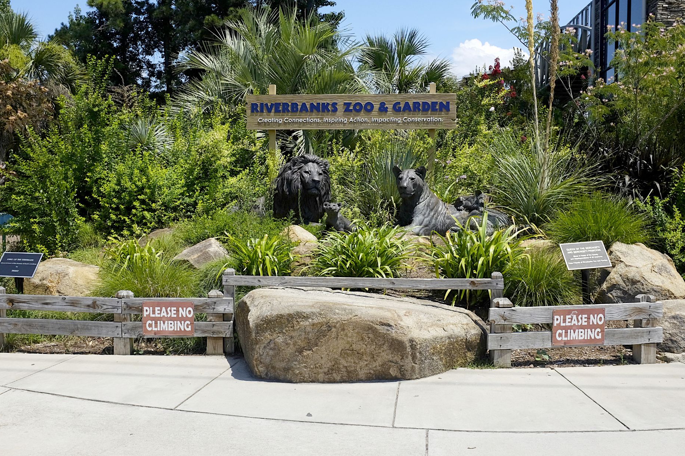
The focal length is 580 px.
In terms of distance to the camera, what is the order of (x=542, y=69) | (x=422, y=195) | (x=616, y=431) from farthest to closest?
(x=542, y=69), (x=422, y=195), (x=616, y=431)

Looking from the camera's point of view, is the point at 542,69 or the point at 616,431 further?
the point at 542,69

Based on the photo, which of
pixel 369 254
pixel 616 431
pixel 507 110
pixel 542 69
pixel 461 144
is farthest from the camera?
pixel 542 69

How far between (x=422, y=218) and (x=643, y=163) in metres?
3.59

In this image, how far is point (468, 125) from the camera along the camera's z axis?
43.8ft

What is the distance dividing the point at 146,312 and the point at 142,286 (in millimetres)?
544

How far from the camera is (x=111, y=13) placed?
75.3 feet

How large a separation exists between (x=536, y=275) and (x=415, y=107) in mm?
4704

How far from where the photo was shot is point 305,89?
44.0 ft

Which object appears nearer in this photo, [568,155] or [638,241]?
[638,241]

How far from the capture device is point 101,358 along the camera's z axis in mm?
5800

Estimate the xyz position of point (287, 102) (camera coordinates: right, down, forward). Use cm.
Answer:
(-97, -220, 1017)

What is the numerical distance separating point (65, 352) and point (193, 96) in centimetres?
960

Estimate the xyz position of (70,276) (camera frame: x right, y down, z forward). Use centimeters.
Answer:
(-318, 57, 683)

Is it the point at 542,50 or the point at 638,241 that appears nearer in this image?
the point at 638,241

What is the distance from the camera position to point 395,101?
33.0 feet

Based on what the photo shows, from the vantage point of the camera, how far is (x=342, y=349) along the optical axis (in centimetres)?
509

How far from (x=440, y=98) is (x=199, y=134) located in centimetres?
418

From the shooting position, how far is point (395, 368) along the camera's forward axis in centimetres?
511

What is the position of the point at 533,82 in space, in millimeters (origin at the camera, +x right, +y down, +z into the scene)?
(2756, -2099, 8364)

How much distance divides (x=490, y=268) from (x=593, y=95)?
6.35 meters

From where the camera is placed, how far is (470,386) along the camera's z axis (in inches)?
193

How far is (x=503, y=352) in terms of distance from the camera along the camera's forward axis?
5.46 meters
